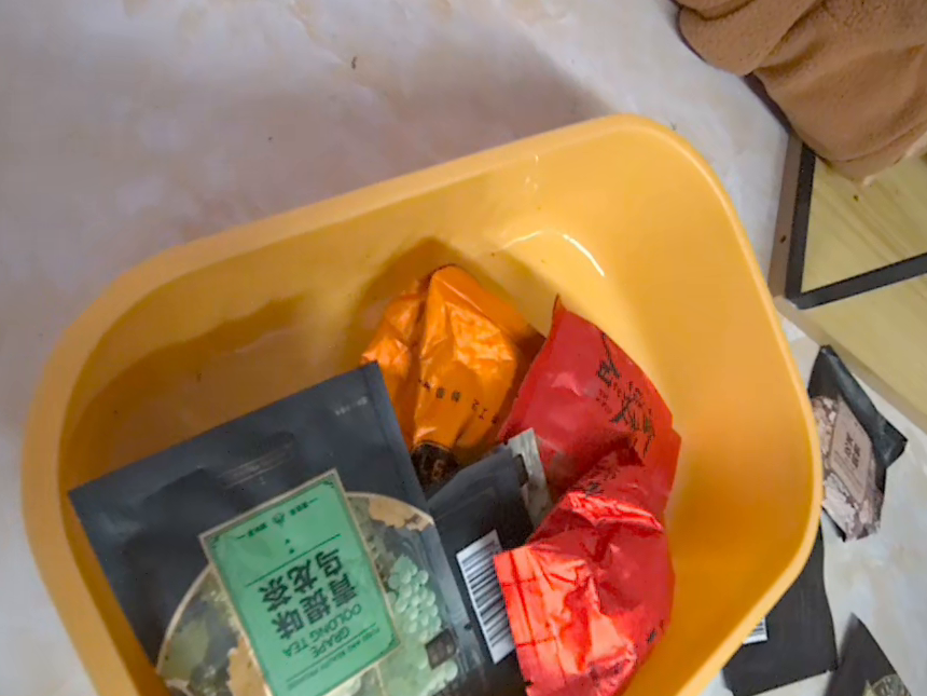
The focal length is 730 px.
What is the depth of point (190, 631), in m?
0.17
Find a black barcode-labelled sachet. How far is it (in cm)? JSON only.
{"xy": [475, 559], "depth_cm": 22.0}
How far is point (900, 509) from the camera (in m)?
0.43
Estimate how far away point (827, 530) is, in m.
0.39
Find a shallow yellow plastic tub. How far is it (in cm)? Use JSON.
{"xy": [591, 214], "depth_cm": 28.8}
